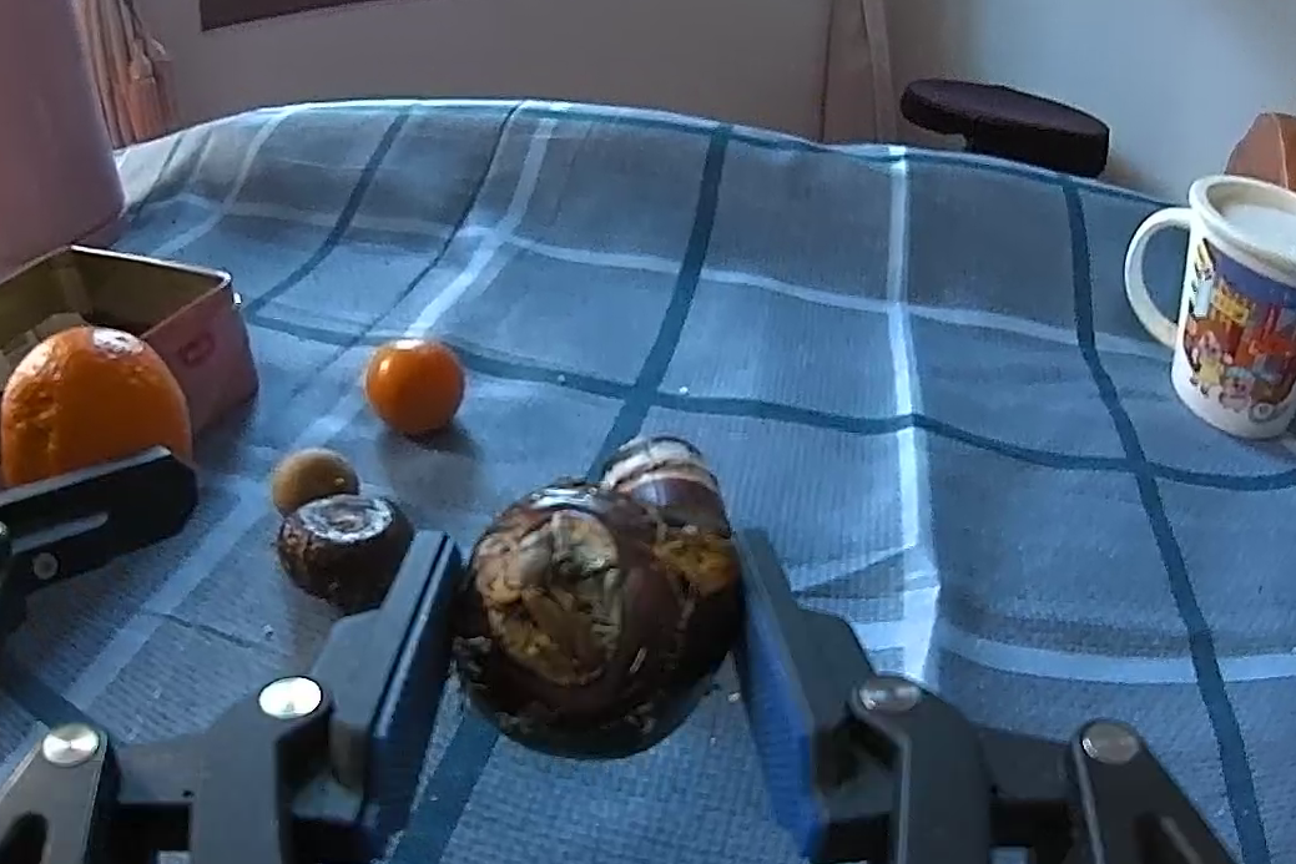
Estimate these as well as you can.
Q1. Compared with panning right, does panning the camera left carry less or more chance of the tan longan-like fruit at 313,479 blocking the middle of the view?
A1. more

Q2. Suppose one were moved onto the camera's line of sight to the other, both keeping their distances. Which of the dark half fruit at 343,550 or the dark mangosteen would do the blocking?
A2. the dark mangosteen

Q3. First claim: the dark mangosteen is nearer the camera than the tan longan-like fruit at 313,479. Second claim: the tan longan-like fruit at 313,479 is nearer the camera than the dark mangosteen. Which is true, the second claim or the first claim?
A3. the first claim

Q4. If you rotated this photo by 180 degrees, would the small mandarin at 414,384 be the lower of the two, compared with the dark mangosteen?
A4. yes

Q5. The dark half fruit at 343,550 should sit in the middle of the final image. Adding canvas is not allowed, only trimming: which side, right or left?
A5. right

Q6. When the dark mangosteen and the dark half fruit at 343,550 are slid together sideways, which edge of the dark mangosteen makes contact, right or left?
A6. left

